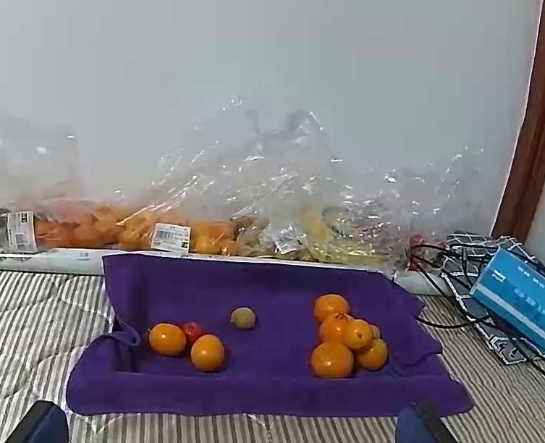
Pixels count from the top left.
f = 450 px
Please report the distance between the lens and point column 402, row 78. Use centimetres. Round it. Don't use digits. -> Sixty-nine centimetres
what depth is point column 203, row 368 at
Use centimetres. Round it. Don't use digits. -> Forty centimetres
Point column 490, row 239 vs point column 218, row 380, which is nearer the lens? -> Point column 218, row 380
